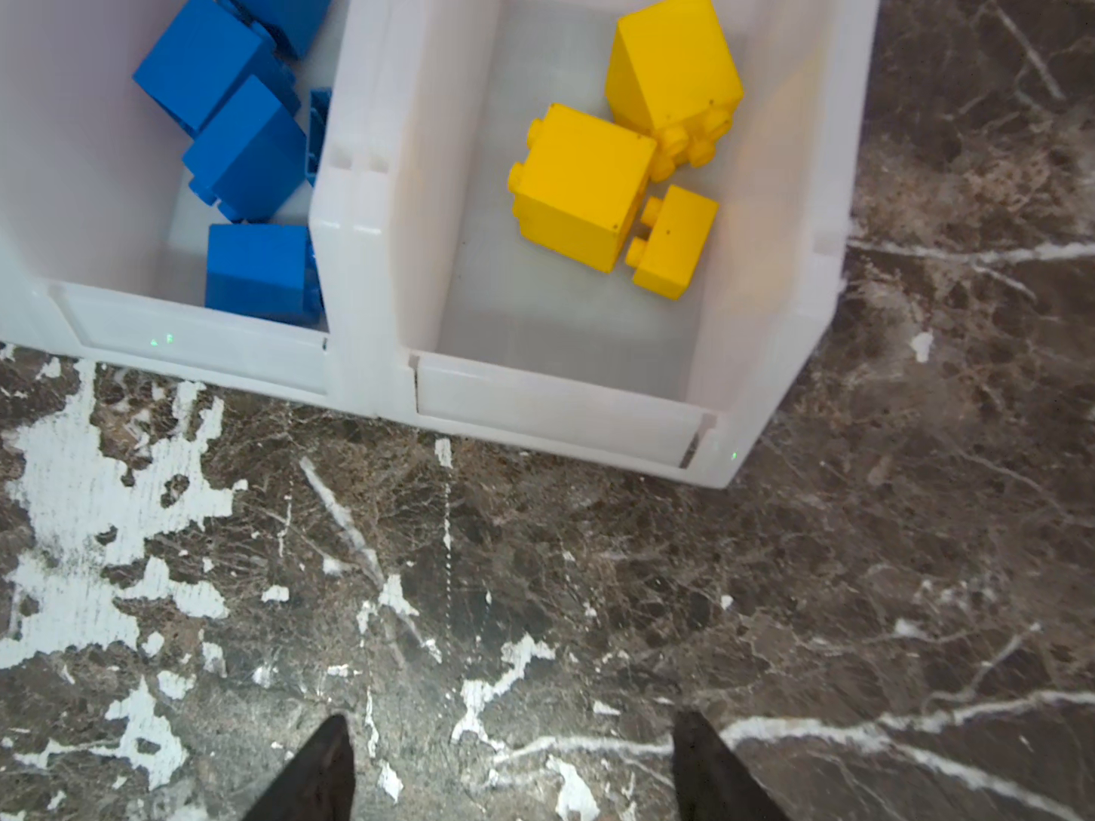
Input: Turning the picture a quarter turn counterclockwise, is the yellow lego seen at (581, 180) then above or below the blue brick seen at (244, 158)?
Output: Above
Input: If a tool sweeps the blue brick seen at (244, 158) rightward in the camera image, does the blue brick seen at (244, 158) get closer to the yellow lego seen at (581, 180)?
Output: Yes
